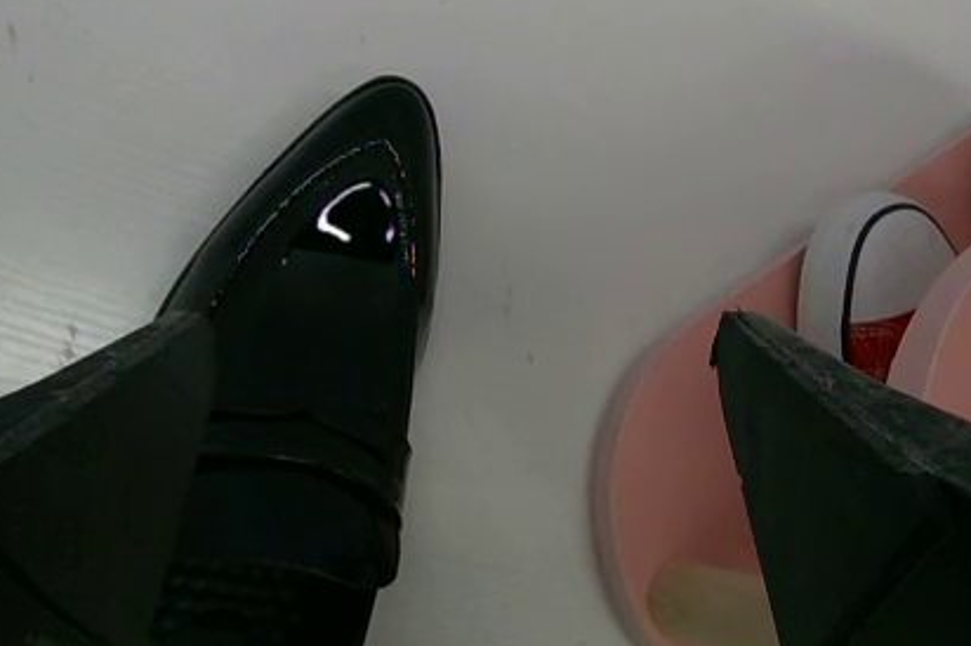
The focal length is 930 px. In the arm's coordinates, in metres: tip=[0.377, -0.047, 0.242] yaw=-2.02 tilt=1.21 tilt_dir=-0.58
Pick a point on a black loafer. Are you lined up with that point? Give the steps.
Black loafer: at (312, 284)
Where the gripper would land if lowered vertically: (317, 417)
Offset right in the picture: about -0.002 m
Offset up in the picture: about 0.047 m
Picture right, in the arm's axes = (cos(yaw), sin(yaw)) = (cos(-2.02), sin(-2.02)) = (-0.434, -0.901)
Picture up, in the arm's axes = (-sin(yaw), cos(yaw)) = (0.901, -0.434)
Move = offset right * picture right + offset up * picture up = -0.002 * (-0.434, -0.901) + 0.047 * (0.901, -0.434) = (0.043, -0.019) m
Goal = tip + move = (0.377, -0.047) + (0.043, -0.019) = (0.420, -0.066) m
Length of the move = sqrt(0.043^2 + (-0.019)^2) = 0.047 m
Lined up (within 0.02 m)? 0.047 >= 0.02, so no
